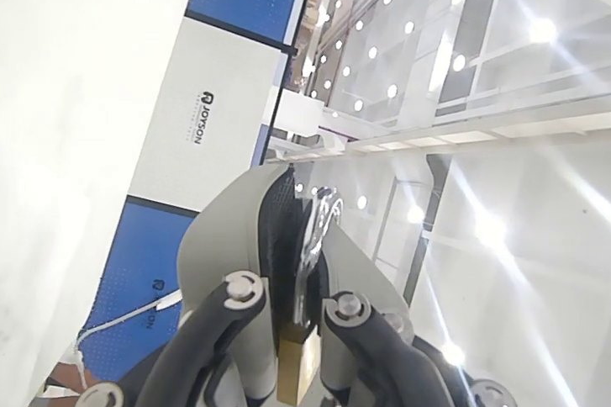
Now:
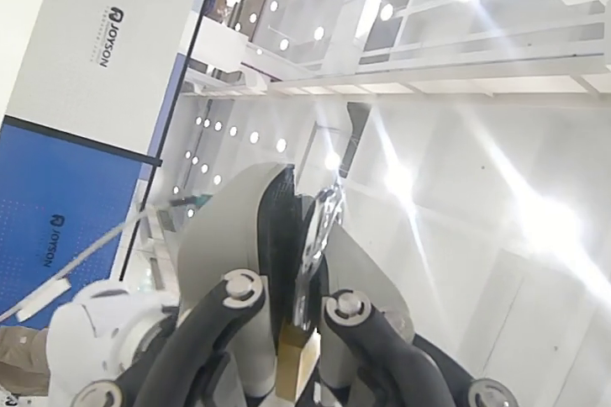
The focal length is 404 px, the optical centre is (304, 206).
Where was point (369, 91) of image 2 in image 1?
[448, 141]
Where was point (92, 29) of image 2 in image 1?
[187, 112]
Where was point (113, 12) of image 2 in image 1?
[205, 95]
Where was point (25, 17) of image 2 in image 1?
[142, 117]
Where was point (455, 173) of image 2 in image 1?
[553, 219]
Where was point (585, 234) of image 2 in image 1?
out of view
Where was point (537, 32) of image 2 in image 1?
out of view
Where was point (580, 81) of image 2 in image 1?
out of view
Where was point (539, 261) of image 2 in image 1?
out of view
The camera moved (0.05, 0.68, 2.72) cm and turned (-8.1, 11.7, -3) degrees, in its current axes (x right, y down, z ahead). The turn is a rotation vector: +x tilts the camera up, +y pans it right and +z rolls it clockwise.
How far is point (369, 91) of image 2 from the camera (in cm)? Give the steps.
Same point in image 1: (448, 141)
Lens distortion: small
With the camera's turn undone = (448, 141) rotated by (8.1, -11.7, 3) degrees = (368, 91)
Disparity in x = 368 − 369 = -1 px, too small to triangulate
Depth by eye ≈ 811.5 cm
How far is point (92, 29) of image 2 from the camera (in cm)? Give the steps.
Same point in image 1: (187, 112)
Lens distortion: too large to triangulate
Depth by eye ≈ 264.8 cm
